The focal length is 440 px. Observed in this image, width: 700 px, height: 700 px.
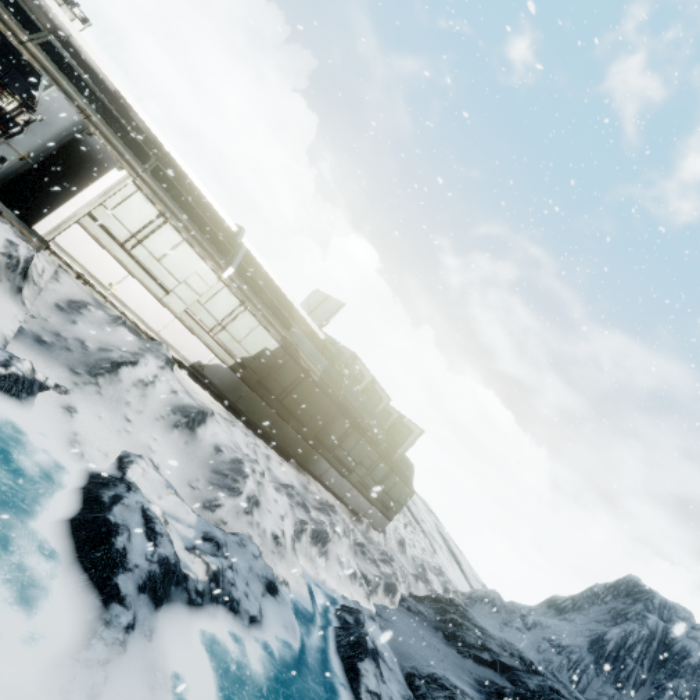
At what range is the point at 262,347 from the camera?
1550cm

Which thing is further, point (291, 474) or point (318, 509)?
point (291, 474)

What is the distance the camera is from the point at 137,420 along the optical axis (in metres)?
9.32

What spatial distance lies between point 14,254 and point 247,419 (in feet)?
29.8

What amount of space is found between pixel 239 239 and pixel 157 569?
40.4ft

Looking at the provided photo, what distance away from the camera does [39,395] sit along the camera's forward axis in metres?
7.56

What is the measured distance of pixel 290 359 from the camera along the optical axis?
16202mm

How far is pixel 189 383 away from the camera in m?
14.0

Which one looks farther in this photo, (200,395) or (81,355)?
(200,395)

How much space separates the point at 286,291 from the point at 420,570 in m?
17.0

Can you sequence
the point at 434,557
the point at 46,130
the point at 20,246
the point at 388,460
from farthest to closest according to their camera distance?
the point at 434,557, the point at 388,460, the point at 46,130, the point at 20,246

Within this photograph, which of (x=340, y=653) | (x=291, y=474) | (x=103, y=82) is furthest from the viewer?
(x=291, y=474)

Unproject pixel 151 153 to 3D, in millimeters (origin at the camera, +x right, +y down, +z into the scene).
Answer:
(-6188, -6206, 13712)

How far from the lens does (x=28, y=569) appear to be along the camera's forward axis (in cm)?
504

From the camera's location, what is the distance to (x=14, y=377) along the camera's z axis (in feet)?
22.5

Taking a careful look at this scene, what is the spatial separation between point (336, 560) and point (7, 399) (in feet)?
33.7

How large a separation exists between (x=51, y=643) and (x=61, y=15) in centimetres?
1547

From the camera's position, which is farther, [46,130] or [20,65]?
[20,65]

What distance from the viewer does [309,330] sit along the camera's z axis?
63.2ft

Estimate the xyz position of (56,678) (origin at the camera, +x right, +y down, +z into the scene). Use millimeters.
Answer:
(-2505, 2788, 4183)

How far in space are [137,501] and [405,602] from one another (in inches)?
540

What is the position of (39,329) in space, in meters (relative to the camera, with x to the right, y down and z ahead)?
(-6.02, -0.45, 8.92)

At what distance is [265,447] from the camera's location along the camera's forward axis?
53.5 ft
